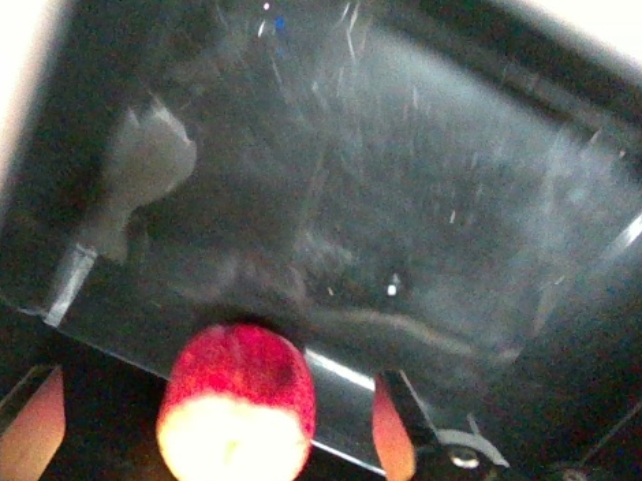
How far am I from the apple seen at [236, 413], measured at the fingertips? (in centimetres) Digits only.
6.2
